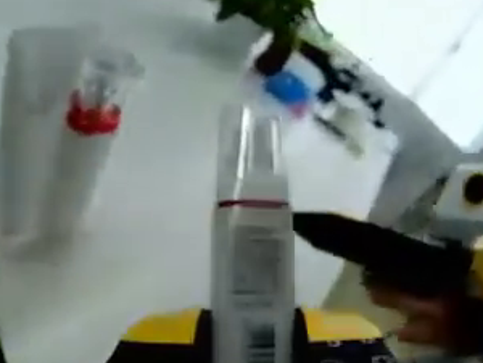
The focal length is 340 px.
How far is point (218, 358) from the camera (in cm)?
9.7
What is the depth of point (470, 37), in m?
1.67
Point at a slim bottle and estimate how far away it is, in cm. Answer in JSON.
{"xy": [248, 250], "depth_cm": 11.0}
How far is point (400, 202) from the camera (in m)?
2.10
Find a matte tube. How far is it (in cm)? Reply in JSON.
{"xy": [24, 129], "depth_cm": 16.8}
